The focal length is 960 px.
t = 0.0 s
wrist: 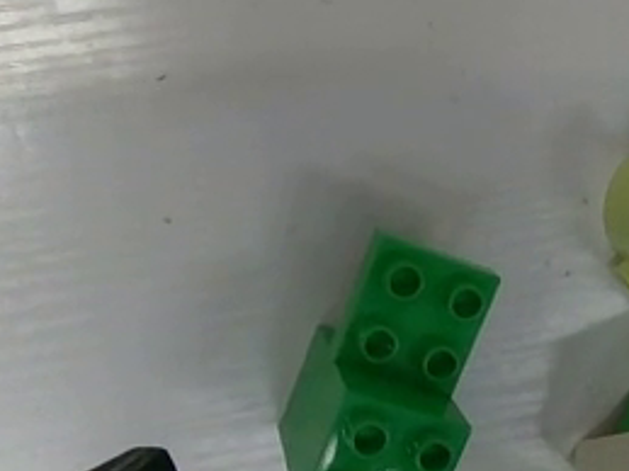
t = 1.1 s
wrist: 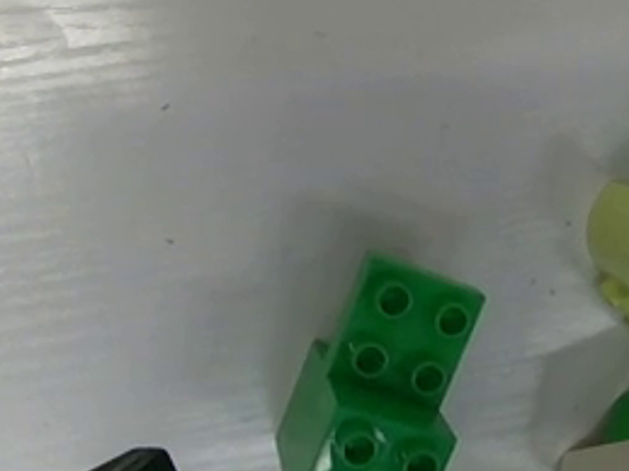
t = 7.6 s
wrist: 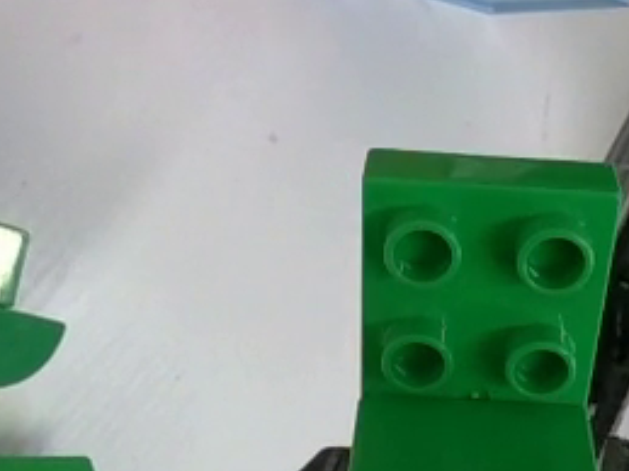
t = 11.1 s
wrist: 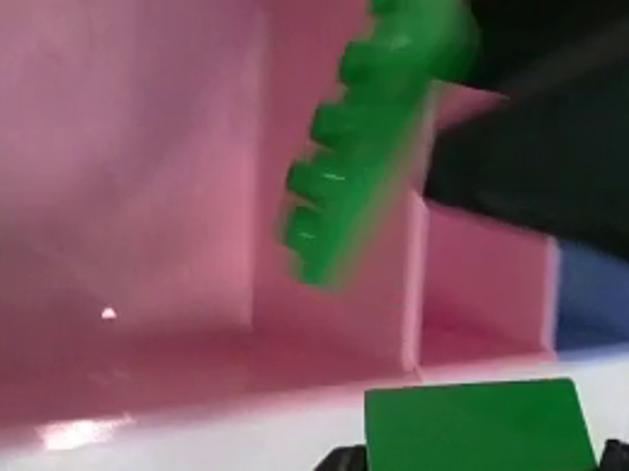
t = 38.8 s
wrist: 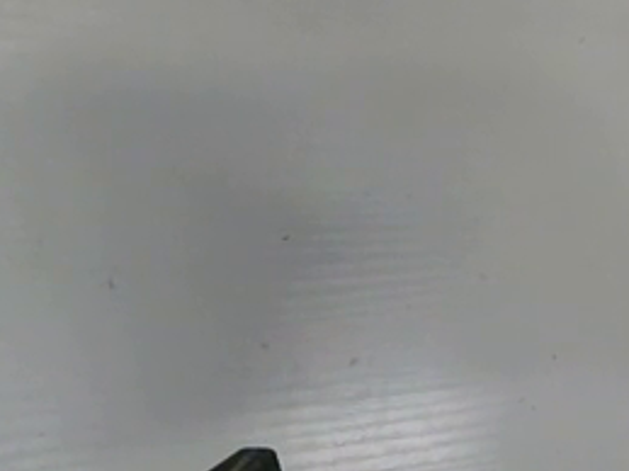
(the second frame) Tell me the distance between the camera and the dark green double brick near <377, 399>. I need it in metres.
about 0.230 m
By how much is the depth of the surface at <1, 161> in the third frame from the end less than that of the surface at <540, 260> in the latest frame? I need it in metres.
0.049 m
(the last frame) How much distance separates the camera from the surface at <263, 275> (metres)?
about 0.289 m
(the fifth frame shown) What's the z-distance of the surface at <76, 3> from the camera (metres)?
about 0.258 m
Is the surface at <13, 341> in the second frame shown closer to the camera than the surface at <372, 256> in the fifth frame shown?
yes
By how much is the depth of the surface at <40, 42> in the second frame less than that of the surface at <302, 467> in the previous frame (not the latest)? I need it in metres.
0.104 m
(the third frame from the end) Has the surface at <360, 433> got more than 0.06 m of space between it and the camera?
yes
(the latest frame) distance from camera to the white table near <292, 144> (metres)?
about 0.284 m
